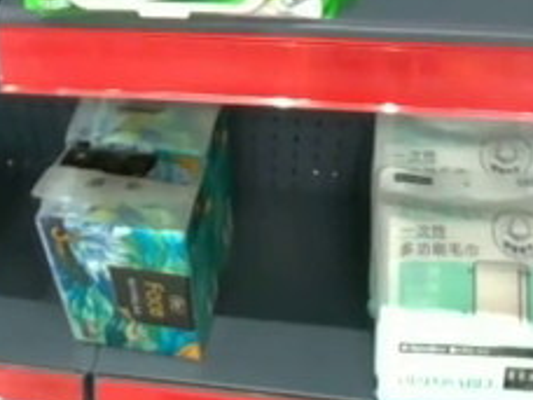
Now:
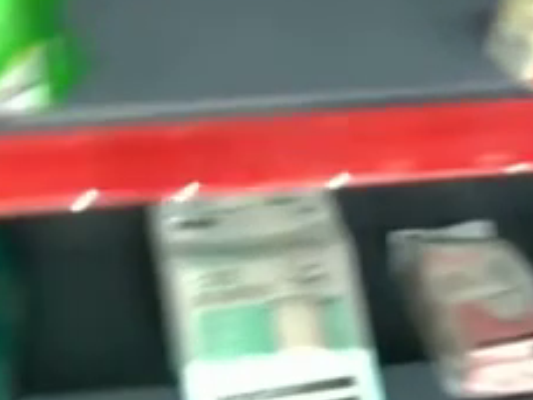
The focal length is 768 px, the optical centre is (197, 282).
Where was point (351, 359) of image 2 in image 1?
out of view
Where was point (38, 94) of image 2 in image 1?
[318, 4]
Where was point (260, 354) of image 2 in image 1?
[455, 312]
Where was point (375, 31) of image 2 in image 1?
out of view
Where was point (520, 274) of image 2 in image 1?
out of view
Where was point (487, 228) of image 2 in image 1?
out of view
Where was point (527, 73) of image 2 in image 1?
out of view
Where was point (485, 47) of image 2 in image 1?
out of view
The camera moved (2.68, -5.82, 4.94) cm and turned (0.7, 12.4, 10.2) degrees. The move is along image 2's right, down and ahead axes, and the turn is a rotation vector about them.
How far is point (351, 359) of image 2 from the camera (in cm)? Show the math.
Match in image 1: out of view, so can't triangulate
Depth by eye ≈ 68.7 cm
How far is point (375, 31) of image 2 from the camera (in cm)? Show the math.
Match in image 1: out of view, so can't triangulate
Depth by eye ≈ 43.3 cm
